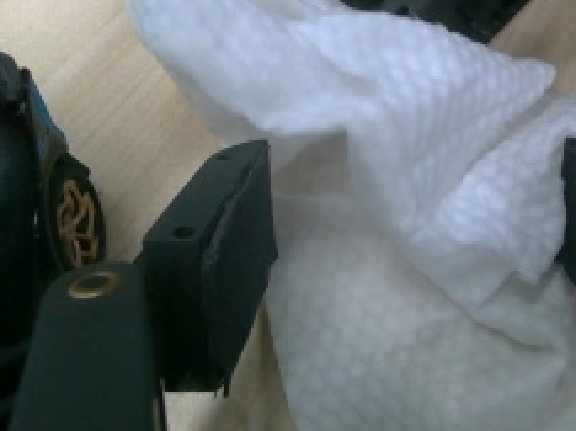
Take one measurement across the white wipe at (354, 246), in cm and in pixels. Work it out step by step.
Physical size ≈ 6.4 cm
Edges: (285, 389), (457, 35)
Apparent size = √((457 - 285)² + (389 - 35)²) = 394 px
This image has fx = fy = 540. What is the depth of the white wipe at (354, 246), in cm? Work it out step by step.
Distance from the camera = focal length × physical size / apparent size = 540 × 6.4 / 394 = 8.8 cm
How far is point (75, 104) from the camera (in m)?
0.122
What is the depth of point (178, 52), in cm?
8.0
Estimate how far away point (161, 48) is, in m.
0.081
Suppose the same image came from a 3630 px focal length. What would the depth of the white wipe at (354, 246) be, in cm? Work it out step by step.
Distance from the camera = focal length × physical size / apparent size = 3630 × 6.4 / 394 = 59.0 cm
